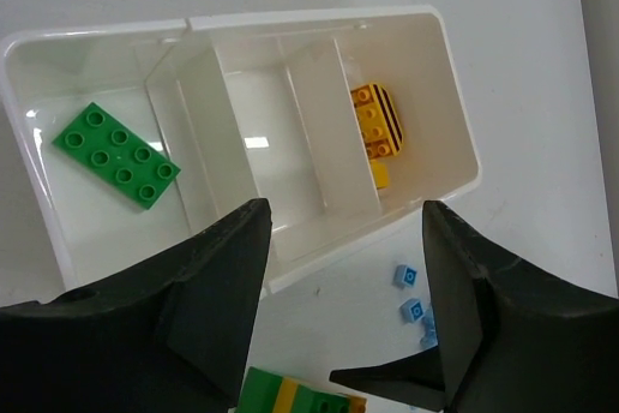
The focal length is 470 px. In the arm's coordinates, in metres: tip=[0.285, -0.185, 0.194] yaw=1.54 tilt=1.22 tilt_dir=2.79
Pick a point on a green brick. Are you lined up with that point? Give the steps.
Green brick: pixel (257, 399)
Where the gripper would land if lowered vertically: (167, 235)
Offset right in the image: about 0.063 m
Offset up in the image: about -0.105 m
Image right, in the arm's axes = (cos(yaw), sin(yaw)) = (cos(1.54), sin(1.54)) = (0.031, 1.000)
Image up, in the arm's axes = (-sin(yaw), cos(yaw)) = (-1.000, 0.031)
Move = offset right * image right + offset up * image up = 0.063 * (0.031, 1.000) + (-0.105) * (-1.000, 0.031) = (0.107, 0.060) m
New position = tip + move = (0.285, -0.185) + (0.107, 0.060) = (0.392, -0.125) m
Length of the move = sqrt(0.107^2 + 0.060^2) = 0.123 m
Lined up (within 0.02 m)? 0.123 >= 0.02, so no
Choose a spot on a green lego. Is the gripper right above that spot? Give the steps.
Green lego: pixel (95, 139)
Where the gripper would land if lowered vertically: (167, 235)
Offset right in the image: about -0.048 m
Offset up in the image: about 0.052 m
Image right, in the arm's axes = (cos(yaw), sin(yaw)) = (cos(1.54), sin(1.54)) = (0.031, 1.000)
Image up, in the arm's axes = (-sin(yaw), cos(yaw)) = (-1.000, 0.031)
Move = offset right * image right + offset up * image up = -0.048 * (0.031, 1.000) + 0.052 * (-1.000, 0.031) = (-0.053, -0.046) m
New position = tip + move = (0.285, -0.185) + (-0.053, -0.046) = (0.232, -0.231) m
Length of the move = sqrt((-0.053)^2 + (-0.046)^2) = 0.070 m
Lined up (within 0.02 m)? 0.070 >= 0.02, so no
